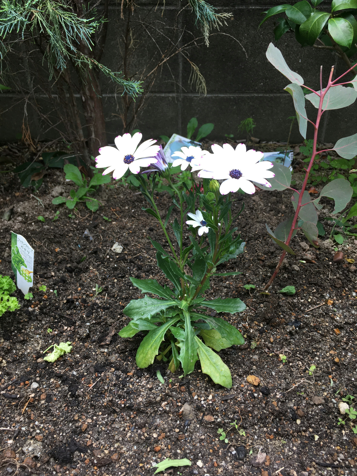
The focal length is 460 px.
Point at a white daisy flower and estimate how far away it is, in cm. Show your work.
Pixel: (236, 168)
Endpoints: (205, 163), (273, 174)
Size in pixels = sqrt((273 - 205)^2 + (174 - 163)^2) = 69 px
True size ≈ 5.8 cm
Depth = focal length * true size / size in pixels = 460 * 5.8 / 69 = 38.7 cm
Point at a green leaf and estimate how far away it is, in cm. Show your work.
Pixel: (188, 347)
Endpoints: (187, 311), (188, 373)
Size in pixels = sqrt((188 - 187)^2 + (373 - 311)^2) = 62 px
True size ≈ 6.1 cm
Depth = focal length * true size / size in pixels = 460 * 6.1 / 62 = 45.3 cm
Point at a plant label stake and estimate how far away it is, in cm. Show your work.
Pixel: (22, 262)
Endpoints: (16, 233), (26, 293)
Size in pixels = sqrt((26 - 16)^2 + (293 - 233)^2) = 61 px
True size ≈ 7.1 cm
Depth = focal length * true size / size in pixels = 460 * 7.1 / 61 = 53.5 cm
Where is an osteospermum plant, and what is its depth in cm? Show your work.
Pixel: (190, 263)
Endpoints: (184, 372), (193, 147)
Size in pixels = sqrt((193 - 184)^2 + (372 - 147)^2) = 225 px
True size ≈ 23.2 cm
Depth = focal length * true size / size in pixels = 460 * 23.2 / 225 = 47.4 cm
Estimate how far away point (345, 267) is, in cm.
60.3
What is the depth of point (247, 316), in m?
0.547
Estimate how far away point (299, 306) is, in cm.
55.9
